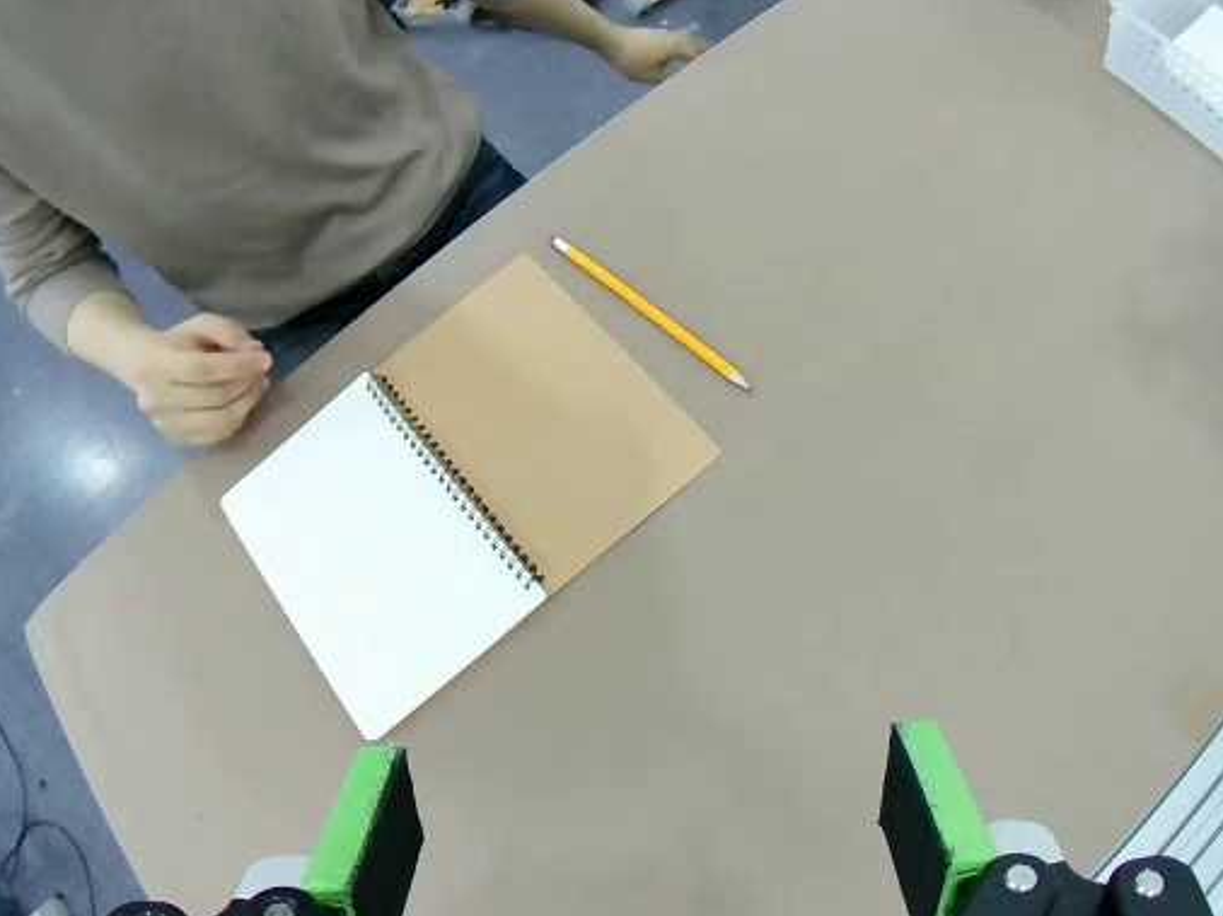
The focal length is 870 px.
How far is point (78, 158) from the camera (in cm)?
55.0
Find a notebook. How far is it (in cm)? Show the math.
Position in the image: (477, 470)
Endpoints: (291, 623), (619, 349)
Size in pixels = √((619 - 291)² + (623 - 349)²) = 427 px
Real size ≈ 28.0 cm
Depth = focal length · real size / size in pixels = 870 · 28.0 / 427 = 57.0 cm
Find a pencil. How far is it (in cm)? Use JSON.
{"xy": [566, 252], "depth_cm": 59.6}
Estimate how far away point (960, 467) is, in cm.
49.1
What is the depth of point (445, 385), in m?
0.59
